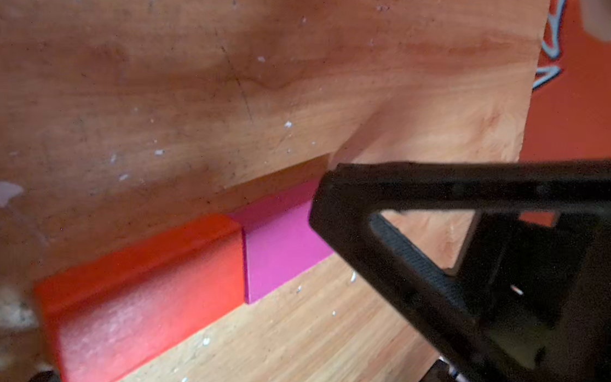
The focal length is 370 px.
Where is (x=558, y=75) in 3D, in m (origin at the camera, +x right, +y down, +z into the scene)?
(0.272, -0.120, 0.459)

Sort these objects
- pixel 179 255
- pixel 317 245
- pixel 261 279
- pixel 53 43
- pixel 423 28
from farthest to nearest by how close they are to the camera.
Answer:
1. pixel 423 28
2. pixel 317 245
3. pixel 261 279
4. pixel 179 255
5. pixel 53 43

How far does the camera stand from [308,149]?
0.510 feet

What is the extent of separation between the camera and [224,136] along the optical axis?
0.120 metres

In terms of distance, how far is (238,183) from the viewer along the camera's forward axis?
130mm

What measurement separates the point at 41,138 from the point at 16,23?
2.4 cm

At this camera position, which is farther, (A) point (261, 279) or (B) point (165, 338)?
(A) point (261, 279)

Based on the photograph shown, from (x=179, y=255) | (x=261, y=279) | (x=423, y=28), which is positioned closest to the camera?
(x=179, y=255)

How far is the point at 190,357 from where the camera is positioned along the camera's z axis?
130 mm

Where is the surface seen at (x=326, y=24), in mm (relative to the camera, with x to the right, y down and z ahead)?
(7, -61, 147)

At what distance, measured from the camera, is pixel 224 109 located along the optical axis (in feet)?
0.385

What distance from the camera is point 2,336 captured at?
0.080m

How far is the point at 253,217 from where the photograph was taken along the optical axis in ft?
0.403

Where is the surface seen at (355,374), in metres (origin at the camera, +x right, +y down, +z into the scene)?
(0.029, 0.107, 0.245)

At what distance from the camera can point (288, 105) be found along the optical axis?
141 mm

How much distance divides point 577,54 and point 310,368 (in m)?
0.436

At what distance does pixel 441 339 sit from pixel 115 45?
0.376 feet

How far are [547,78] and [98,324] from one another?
517mm

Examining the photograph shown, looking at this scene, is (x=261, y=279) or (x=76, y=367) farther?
(x=261, y=279)

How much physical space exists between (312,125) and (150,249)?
0.083 m

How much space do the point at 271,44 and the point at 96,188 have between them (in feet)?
0.242

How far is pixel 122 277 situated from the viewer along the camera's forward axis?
8.9 cm

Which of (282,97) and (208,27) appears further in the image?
(282,97)
